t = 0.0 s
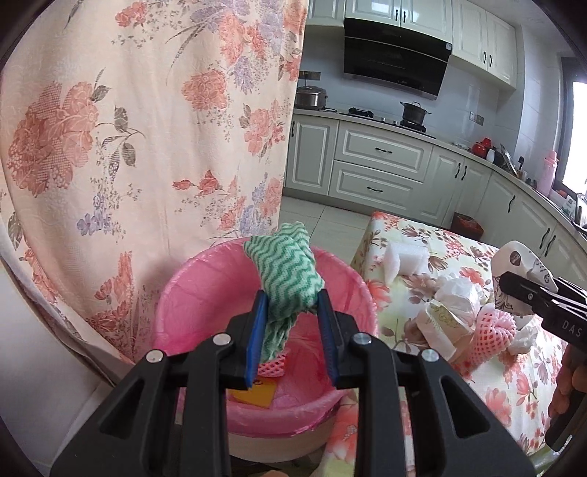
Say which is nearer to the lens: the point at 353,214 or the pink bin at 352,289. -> the pink bin at 352,289
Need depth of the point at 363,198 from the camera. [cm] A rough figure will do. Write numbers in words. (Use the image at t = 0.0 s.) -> one hundred seventy-six centimetres
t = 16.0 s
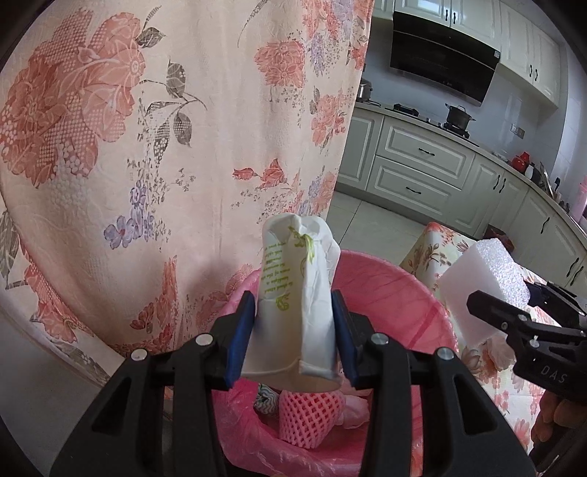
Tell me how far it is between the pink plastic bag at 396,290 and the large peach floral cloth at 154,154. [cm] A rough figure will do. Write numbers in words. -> twenty-nine centimetres
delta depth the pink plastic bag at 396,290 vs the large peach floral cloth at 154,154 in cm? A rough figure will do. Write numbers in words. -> twelve centimetres
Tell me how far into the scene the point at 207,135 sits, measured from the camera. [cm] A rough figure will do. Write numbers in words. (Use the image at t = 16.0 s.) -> nineteen centimetres
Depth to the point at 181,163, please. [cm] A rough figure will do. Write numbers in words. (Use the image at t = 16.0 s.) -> seventeen centimetres
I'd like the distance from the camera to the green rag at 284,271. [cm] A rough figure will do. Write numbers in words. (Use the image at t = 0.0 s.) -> thirteen centimetres
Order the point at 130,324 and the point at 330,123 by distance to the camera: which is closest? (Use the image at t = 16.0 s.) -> the point at 130,324
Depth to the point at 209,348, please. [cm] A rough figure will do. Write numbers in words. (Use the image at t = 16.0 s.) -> seven centimetres
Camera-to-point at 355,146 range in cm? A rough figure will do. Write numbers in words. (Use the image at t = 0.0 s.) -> one hundred fifty-six centimetres
